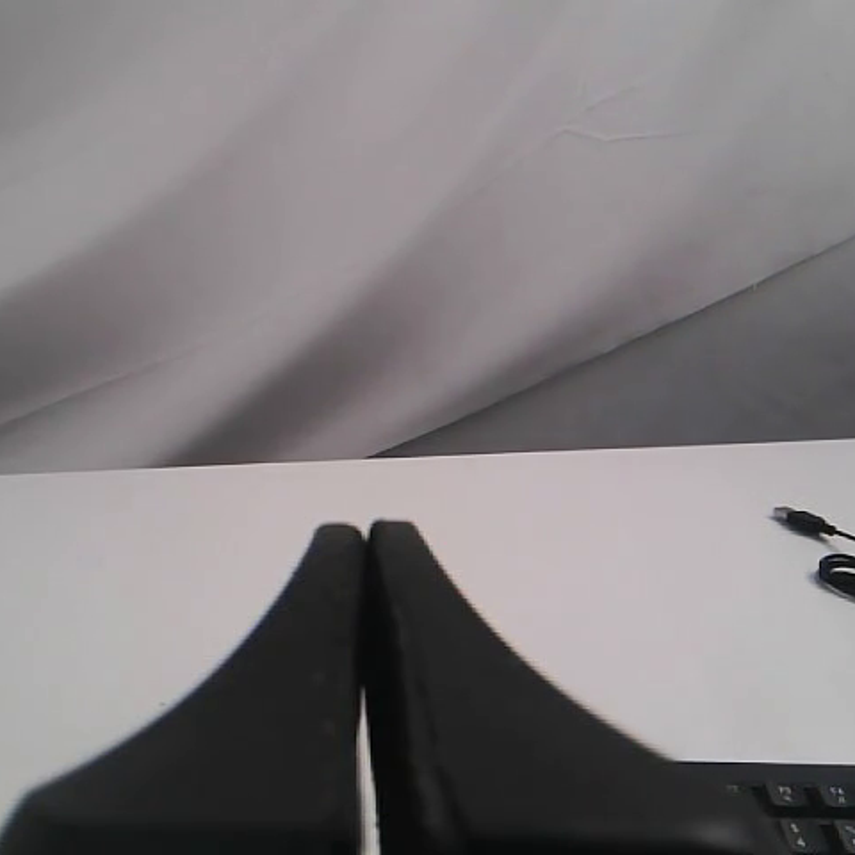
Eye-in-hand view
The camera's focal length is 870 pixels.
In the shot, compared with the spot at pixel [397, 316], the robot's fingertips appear lower.
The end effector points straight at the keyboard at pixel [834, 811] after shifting 13.4 centimetres to the right and 13.0 centimetres down.
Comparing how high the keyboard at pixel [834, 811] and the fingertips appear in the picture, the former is lower.
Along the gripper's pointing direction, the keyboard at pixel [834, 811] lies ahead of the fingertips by 9.4 centimetres.
